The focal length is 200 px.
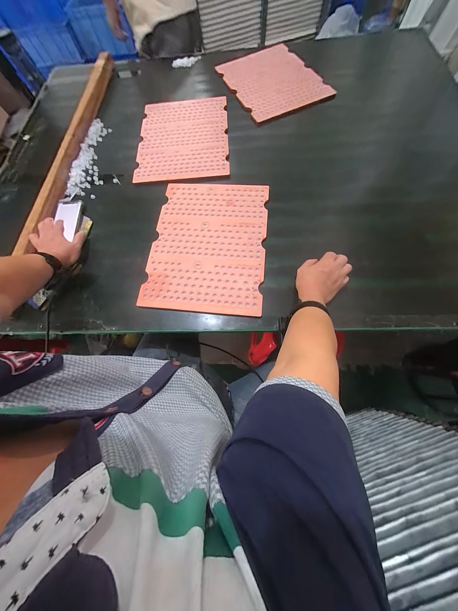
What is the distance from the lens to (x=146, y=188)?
0.614m

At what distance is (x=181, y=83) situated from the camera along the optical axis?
2.955 feet

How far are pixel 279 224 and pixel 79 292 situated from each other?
1.748 feet

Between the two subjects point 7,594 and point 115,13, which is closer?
point 7,594

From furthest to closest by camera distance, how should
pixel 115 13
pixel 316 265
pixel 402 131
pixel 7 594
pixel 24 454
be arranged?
pixel 115 13 > pixel 402 131 > pixel 316 265 > pixel 24 454 > pixel 7 594

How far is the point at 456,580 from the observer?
0.869ft

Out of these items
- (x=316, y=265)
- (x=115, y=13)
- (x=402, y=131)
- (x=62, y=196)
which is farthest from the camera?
(x=115, y=13)

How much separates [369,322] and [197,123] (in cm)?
81.8

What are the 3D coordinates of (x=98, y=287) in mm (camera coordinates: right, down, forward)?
(-321, -43, 493)

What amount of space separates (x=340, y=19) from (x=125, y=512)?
1.557m

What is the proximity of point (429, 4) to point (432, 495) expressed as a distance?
101.62 inches

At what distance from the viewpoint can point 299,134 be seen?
669 millimetres

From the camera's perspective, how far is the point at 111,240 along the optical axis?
545 millimetres

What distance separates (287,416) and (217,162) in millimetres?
707

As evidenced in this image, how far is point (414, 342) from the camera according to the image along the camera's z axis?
1.019m

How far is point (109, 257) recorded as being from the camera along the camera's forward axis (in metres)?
0.518

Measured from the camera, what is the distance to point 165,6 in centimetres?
78.1

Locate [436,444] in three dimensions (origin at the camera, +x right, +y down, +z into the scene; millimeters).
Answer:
(545, 365, 526)

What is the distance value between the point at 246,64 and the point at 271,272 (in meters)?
0.943

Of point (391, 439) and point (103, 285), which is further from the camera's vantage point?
point (391, 439)

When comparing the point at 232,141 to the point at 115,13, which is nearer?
the point at 232,141

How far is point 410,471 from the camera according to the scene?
47.5 cm

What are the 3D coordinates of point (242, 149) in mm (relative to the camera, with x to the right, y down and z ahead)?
(45, -507, 651)
